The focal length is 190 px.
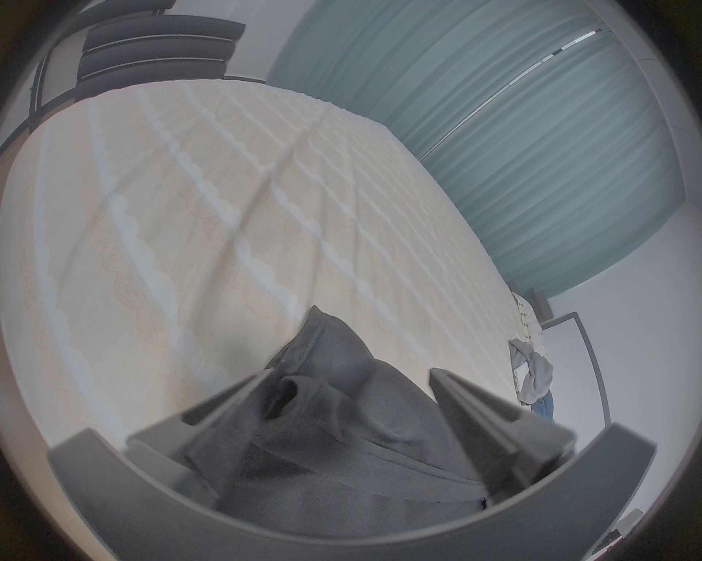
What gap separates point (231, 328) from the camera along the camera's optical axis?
11.3cm

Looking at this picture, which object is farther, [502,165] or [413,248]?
[502,165]

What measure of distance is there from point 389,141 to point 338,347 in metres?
0.90

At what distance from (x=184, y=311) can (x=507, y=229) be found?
181.1 centimetres

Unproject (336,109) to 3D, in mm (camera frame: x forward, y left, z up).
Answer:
(536, 48, 618)

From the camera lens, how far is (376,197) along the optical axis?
0.33 metres

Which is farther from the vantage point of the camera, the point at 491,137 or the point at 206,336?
the point at 491,137

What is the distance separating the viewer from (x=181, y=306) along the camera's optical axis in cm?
9.5

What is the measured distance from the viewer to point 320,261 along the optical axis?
18.6cm

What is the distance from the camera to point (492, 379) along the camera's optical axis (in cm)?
33.0

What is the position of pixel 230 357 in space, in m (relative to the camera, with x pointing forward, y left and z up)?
(0.104, 0.077, -0.049)

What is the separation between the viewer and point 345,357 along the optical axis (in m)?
0.15

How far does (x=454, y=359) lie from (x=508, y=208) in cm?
151.1

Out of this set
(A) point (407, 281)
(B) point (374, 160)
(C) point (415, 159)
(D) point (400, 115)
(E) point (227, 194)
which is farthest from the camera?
(D) point (400, 115)

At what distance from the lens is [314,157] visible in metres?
0.27

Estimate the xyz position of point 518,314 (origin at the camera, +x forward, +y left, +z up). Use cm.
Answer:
(96.9, -109.9, -22.1)

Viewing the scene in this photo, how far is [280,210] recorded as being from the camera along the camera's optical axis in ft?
0.60

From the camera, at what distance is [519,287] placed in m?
1.41

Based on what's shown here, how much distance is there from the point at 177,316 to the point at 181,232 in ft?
0.22

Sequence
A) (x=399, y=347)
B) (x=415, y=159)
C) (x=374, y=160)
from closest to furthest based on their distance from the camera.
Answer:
(x=399, y=347), (x=374, y=160), (x=415, y=159)

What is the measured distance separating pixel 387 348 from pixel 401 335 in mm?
31

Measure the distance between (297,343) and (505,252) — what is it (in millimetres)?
1821

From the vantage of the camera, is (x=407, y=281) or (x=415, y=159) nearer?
(x=407, y=281)
